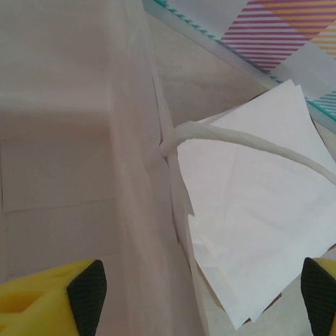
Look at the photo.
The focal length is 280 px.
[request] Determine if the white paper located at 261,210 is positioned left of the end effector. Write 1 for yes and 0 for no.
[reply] 0
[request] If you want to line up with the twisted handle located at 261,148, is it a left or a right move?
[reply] Right, that's it.
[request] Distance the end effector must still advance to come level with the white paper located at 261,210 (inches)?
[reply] About 7.3in along the axis.
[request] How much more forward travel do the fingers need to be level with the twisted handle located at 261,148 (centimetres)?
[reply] About 22.3cm along the axis.
